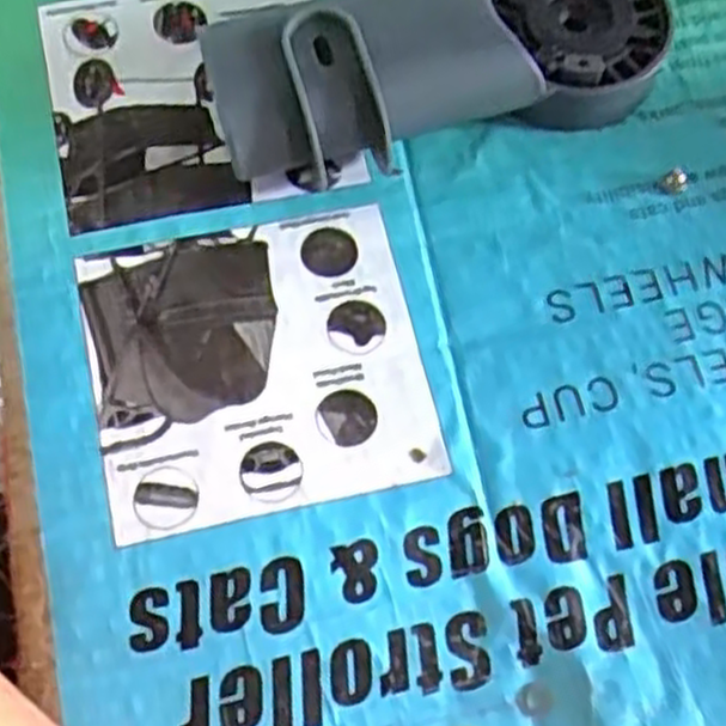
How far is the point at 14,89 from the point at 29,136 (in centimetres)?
2.0

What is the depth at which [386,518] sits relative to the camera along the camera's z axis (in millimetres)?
294

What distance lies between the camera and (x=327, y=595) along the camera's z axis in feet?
0.931

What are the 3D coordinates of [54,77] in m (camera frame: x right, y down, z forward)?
(-0.112, -0.103, 0.346)

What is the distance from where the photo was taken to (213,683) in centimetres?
27.2

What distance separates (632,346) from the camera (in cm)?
31.4

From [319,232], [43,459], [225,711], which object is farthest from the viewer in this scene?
[319,232]

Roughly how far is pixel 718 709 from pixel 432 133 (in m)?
0.208

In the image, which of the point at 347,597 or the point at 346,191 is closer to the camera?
the point at 347,597

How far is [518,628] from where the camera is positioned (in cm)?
28.4

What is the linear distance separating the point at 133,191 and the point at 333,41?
87 mm

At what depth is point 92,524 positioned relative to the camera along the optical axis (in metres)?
0.288

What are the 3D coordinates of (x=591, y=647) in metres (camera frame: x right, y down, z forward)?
(0.067, 0.084, 0.279)

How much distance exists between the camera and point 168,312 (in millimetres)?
315

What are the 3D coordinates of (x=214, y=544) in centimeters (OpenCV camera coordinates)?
(-4.5, 5.5, 28.7)

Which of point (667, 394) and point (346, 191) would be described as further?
point (346, 191)

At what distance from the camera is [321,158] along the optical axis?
1.081 feet

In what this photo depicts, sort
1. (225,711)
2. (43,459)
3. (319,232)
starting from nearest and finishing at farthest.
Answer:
(225,711) < (43,459) < (319,232)

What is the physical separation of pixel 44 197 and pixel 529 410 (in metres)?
0.183

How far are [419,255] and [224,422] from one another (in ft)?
0.290

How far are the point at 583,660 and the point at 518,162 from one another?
0.558ft

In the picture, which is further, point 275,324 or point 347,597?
point 275,324

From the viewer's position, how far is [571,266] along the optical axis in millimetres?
326
